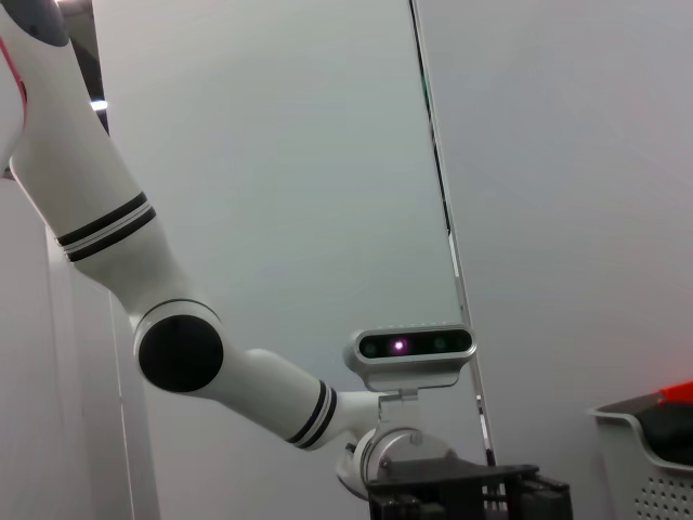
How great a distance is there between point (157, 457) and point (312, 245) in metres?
0.297

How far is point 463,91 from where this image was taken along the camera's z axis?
71.2cm

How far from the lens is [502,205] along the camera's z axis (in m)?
0.721

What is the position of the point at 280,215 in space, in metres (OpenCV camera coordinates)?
(-0.081, -0.052, 0.730)

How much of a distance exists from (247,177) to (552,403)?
1.368ft

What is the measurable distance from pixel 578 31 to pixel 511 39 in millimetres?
72

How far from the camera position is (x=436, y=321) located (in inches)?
28.27

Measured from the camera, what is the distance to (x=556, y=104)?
2.337ft

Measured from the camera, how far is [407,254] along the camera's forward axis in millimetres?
722

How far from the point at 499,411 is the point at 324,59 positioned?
1.418ft

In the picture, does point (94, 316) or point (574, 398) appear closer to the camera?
point (574, 398)

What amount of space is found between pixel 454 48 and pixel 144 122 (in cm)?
36.6

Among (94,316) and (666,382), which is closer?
(666,382)

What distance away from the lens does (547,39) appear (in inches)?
27.86

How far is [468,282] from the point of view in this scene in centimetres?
72.3

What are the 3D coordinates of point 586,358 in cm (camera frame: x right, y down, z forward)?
(25.2, 10.4, 71.6)

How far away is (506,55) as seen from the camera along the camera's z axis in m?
0.708

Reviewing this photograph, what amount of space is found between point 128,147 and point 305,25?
0.251 m

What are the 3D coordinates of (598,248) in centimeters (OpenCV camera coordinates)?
(26.6, -1.4, 71.9)

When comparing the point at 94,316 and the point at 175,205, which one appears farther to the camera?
the point at 94,316

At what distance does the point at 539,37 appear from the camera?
70.7cm
